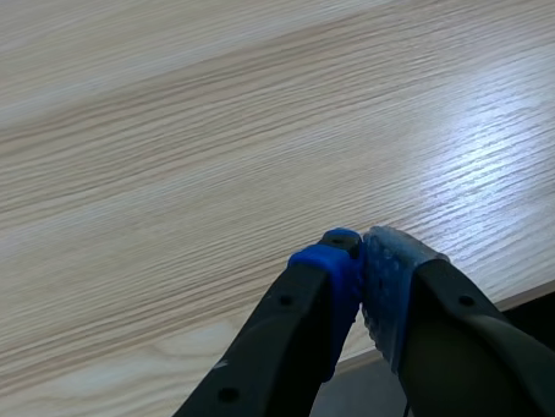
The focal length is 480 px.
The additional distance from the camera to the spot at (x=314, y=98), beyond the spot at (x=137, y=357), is 0.06 m.
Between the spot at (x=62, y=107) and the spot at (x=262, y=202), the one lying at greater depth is the spot at (x=62, y=107).
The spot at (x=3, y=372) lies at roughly 0.22 m from the camera.
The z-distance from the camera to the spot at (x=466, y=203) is 0.22 m.
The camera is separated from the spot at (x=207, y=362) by 0.20 m.
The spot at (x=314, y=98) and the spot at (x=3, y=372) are 0.20 m apart.
